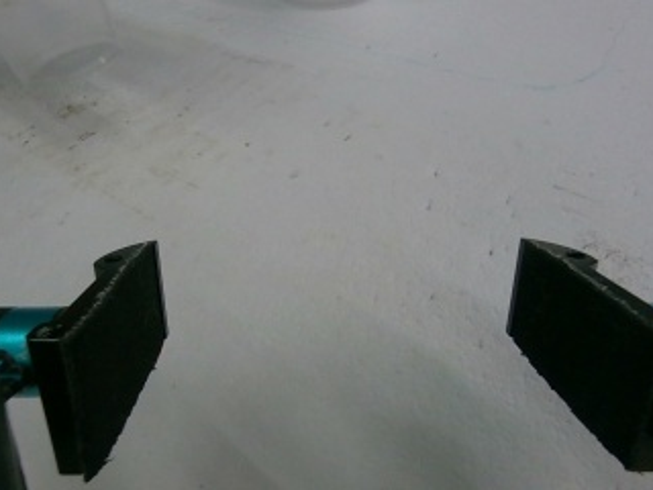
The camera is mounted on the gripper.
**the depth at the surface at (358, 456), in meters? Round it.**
~0.11 m

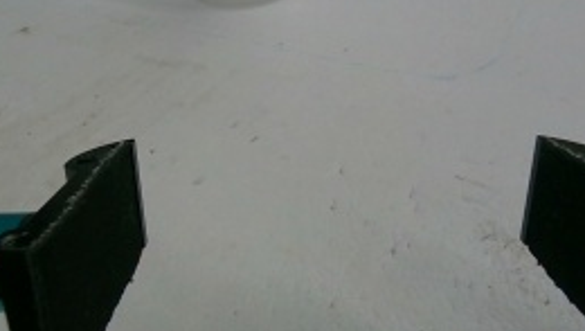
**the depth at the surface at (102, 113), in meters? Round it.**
~0.24 m

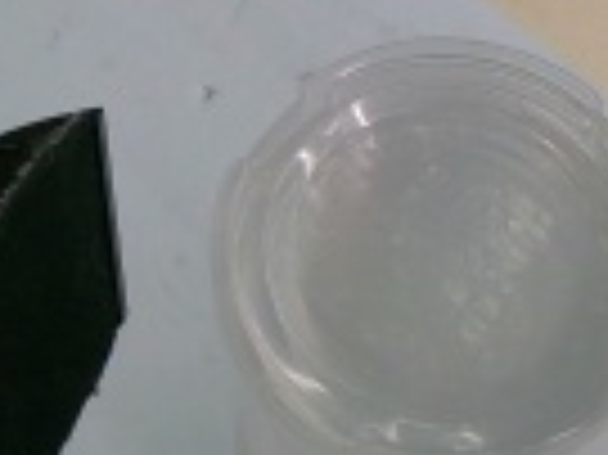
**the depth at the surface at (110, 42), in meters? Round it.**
~0.34 m

